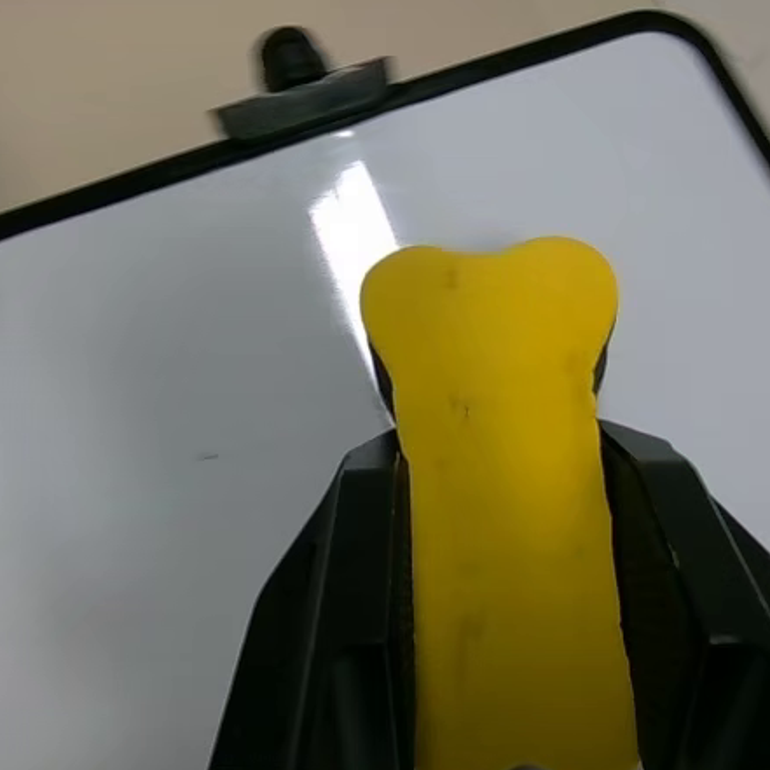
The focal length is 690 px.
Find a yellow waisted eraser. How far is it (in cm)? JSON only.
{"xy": [486, 339], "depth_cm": 9.1}
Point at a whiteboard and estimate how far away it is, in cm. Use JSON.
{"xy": [130, 391], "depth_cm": 11.4}
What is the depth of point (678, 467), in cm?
7.9
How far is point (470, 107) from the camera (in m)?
0.13
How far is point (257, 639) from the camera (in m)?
0.06
